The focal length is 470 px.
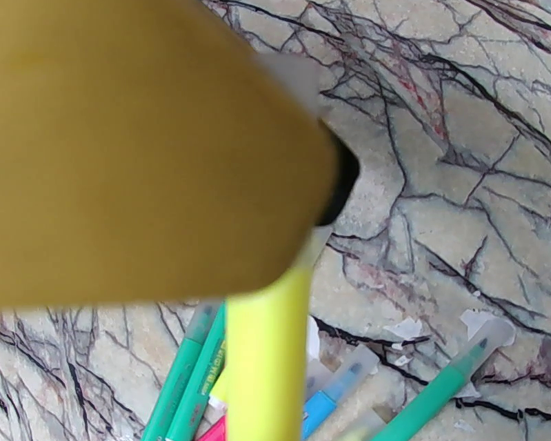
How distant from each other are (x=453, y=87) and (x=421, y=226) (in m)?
0.126

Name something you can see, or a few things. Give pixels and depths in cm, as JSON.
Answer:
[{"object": "yellow pen", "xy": [268, 369], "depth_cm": 7.3}]

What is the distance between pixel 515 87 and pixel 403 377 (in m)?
0.239

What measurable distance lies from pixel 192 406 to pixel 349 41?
0.318 meters

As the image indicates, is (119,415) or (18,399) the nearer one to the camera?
(119,415)

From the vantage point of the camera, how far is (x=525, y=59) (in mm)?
331

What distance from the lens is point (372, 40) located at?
1.243ft

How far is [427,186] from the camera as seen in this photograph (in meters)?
0.300

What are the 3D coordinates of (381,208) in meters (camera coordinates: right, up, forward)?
(0.069, 0.008, 0.302)

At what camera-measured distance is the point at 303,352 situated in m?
0.075

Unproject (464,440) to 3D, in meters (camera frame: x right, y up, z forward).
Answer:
(0.106, -0.122, 0.220)

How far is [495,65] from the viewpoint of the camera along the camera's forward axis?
0.335 metres

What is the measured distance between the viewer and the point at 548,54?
0.329m

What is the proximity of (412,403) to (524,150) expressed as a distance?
0.193 m

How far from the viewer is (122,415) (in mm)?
275

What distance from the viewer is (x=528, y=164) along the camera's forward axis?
0.288m

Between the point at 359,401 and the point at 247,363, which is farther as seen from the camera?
the point at 359,401

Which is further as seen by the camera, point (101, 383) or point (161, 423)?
point (101, 383)
